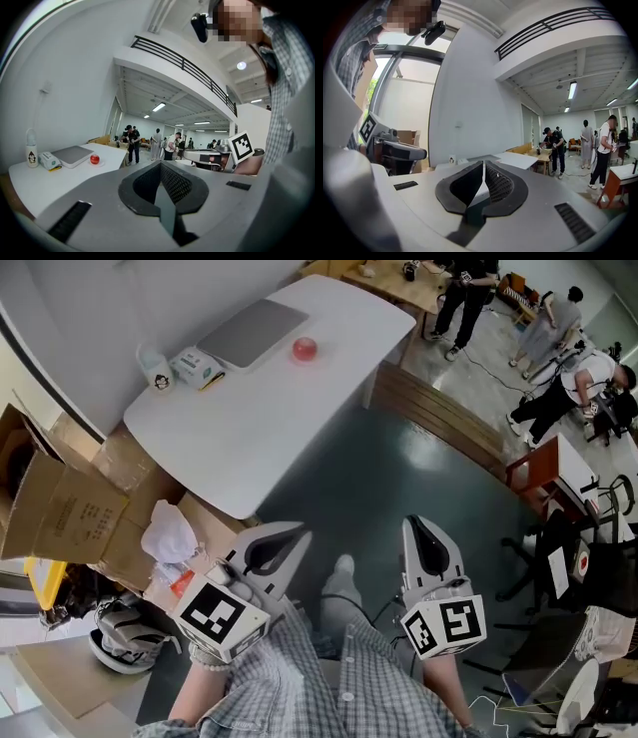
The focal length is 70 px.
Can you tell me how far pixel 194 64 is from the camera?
2112 millimetres

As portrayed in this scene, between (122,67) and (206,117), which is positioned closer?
(122,67)

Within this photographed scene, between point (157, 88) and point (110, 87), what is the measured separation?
4.917 ft

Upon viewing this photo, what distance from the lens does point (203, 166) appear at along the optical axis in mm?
182

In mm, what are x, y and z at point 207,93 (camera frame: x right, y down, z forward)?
(1567, -1032, 2034)

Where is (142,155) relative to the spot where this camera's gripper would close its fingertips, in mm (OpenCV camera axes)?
(-929, 1727, 3961)

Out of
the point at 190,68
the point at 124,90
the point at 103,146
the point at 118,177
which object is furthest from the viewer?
the point at 124,90

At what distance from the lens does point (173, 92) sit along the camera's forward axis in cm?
245.0

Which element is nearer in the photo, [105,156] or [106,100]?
[105,156]

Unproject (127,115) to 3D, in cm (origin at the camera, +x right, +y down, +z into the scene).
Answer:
(-228.9, -68.4, 518.8)

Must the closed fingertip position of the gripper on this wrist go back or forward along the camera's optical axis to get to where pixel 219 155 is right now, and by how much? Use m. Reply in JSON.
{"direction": "forward", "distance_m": 0.051}

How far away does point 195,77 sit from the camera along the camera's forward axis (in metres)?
2.12

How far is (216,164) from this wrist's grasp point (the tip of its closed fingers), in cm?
16.3

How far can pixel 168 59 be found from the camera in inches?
68.18

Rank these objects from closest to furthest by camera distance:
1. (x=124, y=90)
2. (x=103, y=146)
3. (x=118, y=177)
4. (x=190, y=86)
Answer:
(x=118, y=177)
(x=103, y=146)
(x=190, y=86)
(x=124, y=90)

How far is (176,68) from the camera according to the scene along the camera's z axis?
1574mm

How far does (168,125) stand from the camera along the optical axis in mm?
5075

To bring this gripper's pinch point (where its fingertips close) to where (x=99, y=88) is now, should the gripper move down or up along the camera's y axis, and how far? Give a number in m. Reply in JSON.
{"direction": "up", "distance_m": 0.729}

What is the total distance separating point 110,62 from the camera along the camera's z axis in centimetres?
105.7

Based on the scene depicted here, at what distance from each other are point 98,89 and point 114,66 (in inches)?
27.71

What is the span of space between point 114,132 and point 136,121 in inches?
67.21

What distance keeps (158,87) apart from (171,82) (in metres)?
0.80

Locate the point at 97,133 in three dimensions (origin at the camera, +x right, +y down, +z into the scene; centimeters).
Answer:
(-148.5, 19.2, 148.0)

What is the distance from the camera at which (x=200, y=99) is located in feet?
6.86

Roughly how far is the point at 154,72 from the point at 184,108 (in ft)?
7.42

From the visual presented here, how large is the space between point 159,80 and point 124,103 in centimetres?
264.5

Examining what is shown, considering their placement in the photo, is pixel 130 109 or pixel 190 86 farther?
pixel 130 109
